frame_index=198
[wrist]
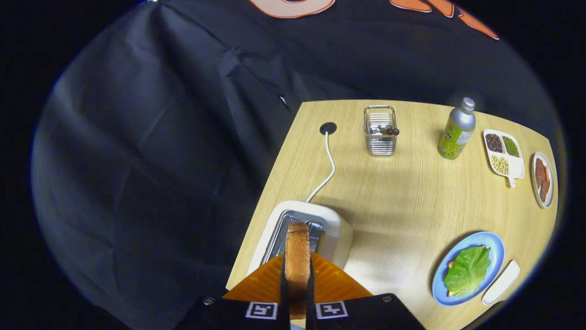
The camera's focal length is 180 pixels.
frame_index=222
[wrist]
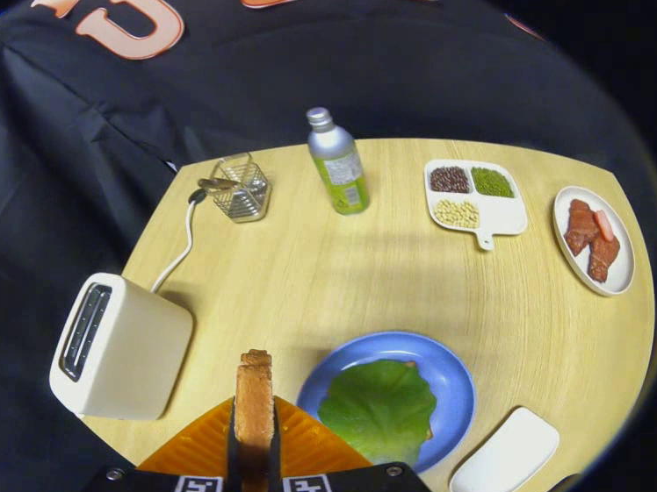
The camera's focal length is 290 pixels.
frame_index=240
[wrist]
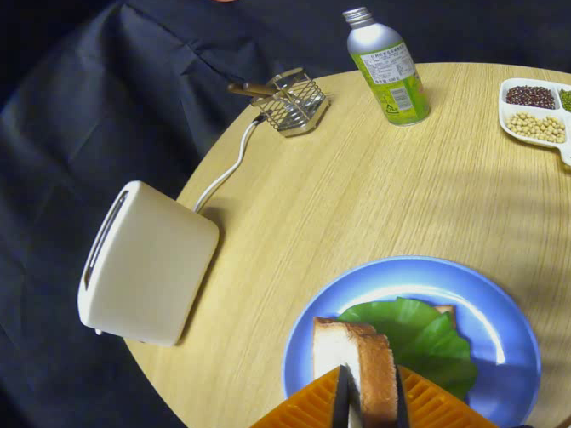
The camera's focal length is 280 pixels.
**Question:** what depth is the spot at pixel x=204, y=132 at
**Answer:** I'd say 101.0 cm.

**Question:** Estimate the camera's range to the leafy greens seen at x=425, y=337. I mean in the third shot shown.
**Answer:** 15.6 cm or so.

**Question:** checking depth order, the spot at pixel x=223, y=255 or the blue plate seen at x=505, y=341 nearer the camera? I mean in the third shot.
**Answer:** The blue plate seen at x=505, y=341 is the nearer one.

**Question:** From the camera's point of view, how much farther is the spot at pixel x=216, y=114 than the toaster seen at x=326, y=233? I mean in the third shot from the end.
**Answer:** It's 53.9 cm farther away.

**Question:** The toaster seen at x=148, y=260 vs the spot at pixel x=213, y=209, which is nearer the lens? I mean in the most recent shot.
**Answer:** The toaster seen at x=148, y=260 is closer to the camera.

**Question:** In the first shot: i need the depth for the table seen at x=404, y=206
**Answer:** Close to 34.6 cm.

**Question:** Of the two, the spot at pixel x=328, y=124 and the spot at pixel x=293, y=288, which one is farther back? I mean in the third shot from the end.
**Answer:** That's the spot at pixel x=328, y=124.

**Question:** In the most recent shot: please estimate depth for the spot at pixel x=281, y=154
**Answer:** Maybe 46.7 cm.

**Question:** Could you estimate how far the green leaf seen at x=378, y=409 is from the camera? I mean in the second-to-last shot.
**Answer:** 25.8 cm, roughly.

